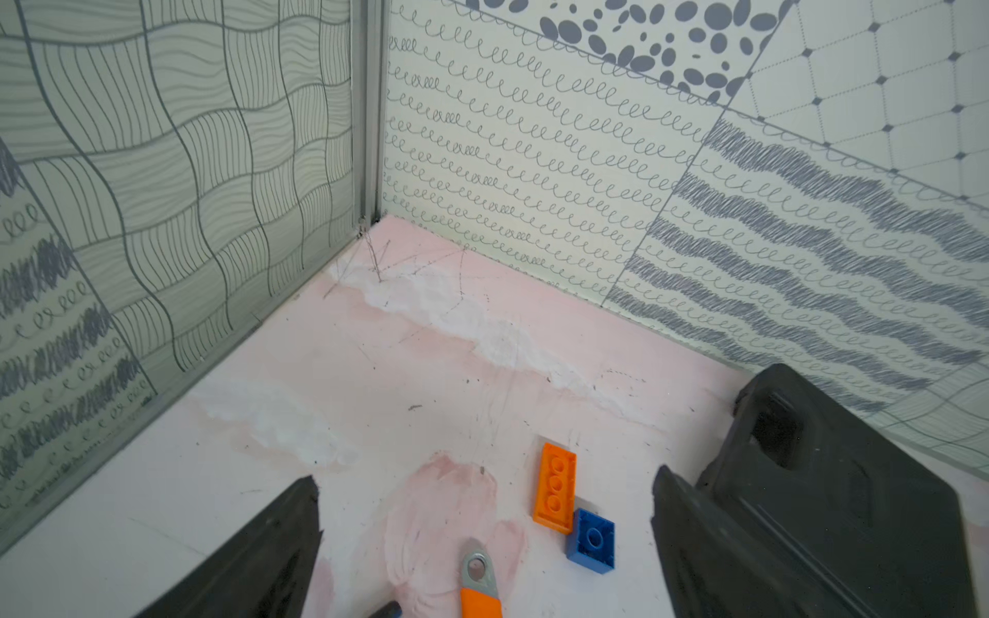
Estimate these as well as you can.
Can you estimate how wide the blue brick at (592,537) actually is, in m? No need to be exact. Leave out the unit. 0.04
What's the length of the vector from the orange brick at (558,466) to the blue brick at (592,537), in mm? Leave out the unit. 56
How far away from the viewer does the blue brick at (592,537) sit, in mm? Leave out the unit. 278
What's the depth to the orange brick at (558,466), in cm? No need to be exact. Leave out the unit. 32
